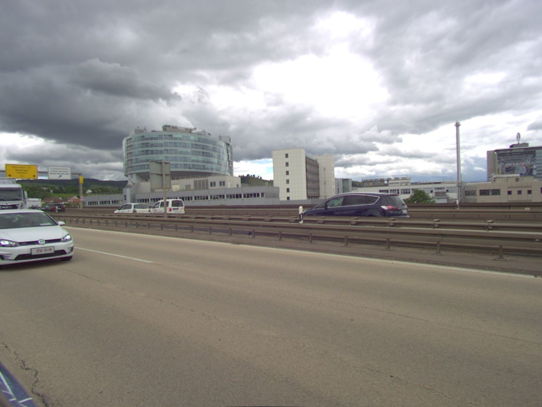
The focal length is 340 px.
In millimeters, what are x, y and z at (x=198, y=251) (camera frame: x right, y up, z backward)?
(-2227, -1431, -10368)

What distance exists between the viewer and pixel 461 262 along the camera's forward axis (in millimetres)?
7603

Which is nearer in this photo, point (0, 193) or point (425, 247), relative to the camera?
point (425, 247)

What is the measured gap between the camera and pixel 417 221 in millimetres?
10172

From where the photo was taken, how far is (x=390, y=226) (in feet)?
37.0

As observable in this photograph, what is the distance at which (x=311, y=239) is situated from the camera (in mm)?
11299

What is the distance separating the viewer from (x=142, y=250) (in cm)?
1080

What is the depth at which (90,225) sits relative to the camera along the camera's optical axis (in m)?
23.2

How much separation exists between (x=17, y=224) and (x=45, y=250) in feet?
4.02

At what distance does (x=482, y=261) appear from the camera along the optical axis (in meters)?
7.65

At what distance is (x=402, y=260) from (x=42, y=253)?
33.2ft

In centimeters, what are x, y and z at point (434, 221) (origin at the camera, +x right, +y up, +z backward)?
(472, -50, -985)

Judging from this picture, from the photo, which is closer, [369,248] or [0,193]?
[369,248]

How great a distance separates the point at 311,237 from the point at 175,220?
23.1 feet

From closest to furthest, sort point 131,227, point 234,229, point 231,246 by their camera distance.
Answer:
point 231,246, point 234,229, point 131,227

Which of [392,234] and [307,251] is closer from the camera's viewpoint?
[392,234]

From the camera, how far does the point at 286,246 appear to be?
10854 millimetres

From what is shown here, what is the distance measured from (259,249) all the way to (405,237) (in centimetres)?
423

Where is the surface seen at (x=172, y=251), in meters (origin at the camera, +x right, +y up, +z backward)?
(-3.03, -1.45, -10.41)

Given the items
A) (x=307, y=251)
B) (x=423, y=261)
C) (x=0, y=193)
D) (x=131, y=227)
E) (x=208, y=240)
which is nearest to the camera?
(x=423, y=261)

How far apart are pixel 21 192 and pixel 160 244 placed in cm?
2515

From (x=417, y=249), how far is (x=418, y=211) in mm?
3023

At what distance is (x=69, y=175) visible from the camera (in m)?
63.5
